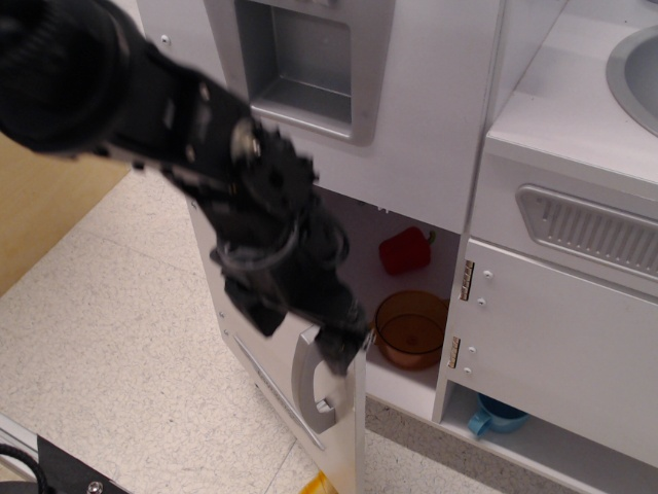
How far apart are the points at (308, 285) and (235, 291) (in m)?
0.05
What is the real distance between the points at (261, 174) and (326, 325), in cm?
11.5
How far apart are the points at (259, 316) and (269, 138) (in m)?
0.15
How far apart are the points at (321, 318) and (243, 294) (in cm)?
6.1
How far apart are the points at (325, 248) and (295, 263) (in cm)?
2.5
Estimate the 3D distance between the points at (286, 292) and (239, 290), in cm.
5.3
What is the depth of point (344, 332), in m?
0.32
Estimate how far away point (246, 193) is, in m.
0.26
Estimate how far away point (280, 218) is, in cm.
26.4
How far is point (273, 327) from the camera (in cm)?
38.9
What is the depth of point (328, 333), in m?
0.32
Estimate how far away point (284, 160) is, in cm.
25.7
